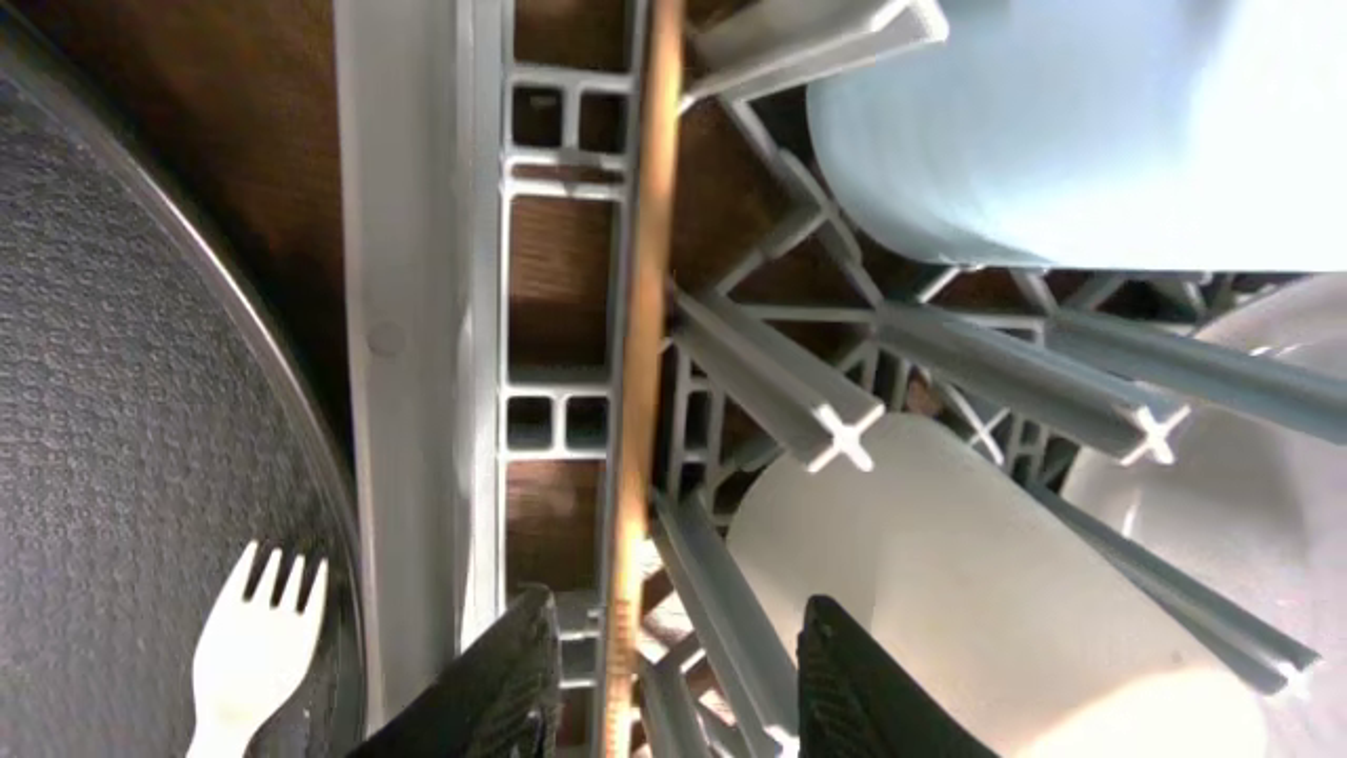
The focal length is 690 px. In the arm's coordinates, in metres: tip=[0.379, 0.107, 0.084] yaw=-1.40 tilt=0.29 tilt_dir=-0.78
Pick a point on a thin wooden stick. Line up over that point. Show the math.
Thin wooden stick: at (630, 361)
Going straight down, the gripper lands at: (595, 443)
Gap right in the picture: about 0.008 m
Gap up in the picture: about 0.021 m
Picture right, in the arm's axes = (cos(yaw), sin(yaw)) = (cos(-1.40), sin(-1.40)) = (0.170, -0.985)
Picture up, in the arm's axes = (-sin(yaw), cos(yaw)) = (0.985, 0.170)
Move = gap right * picture right + gap up * picture up = 0.008 * (0.170, -0.985) + 0.021 * (0.985, 0.170) = (0.022, -0.004) m
Goal = tip + move = (0.379, 0.107) + (0.022, -0.004) = (0.401, 0.103) m
Length of the move = sqrt(0.022^2 + (-0.004)^2) = 0.022 m
Lined up before the move (within 0.02 m)? 0.022 >= 0.02, so no
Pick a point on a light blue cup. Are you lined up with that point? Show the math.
Light blue cup: at (1053, 106)
Going straight down, the gripper lands at: (595, 443)
Gap right in the picture: about 0.052 m
Gap up in the picture: about 0.069 m
Picture right, in the arm's axes = (cos(yaw), sin(yaw)) = (cos(-1.40), sin(-1.40)) = (0.170, -0.985)
Picture up, in the arm's axes = (-sin(yaw), cos(yaw)) = (0.985, 0.170)
Move = gap right * picture right + gap up * picture up = 0.052 * (0.170, -0.985) + 0.069 * (0.985, 0.170) = (0.077, -0.039) m
Goal = tip + move = (0.379, 0.107) + (0.077, -0.039) = (0.456, 0.068) m
Length of the move = sqrt(0.077^2 + (-0.039)^2) = 0.086 m
Lined up (within 0.02 m)? 0.086 >= 0.02, so no
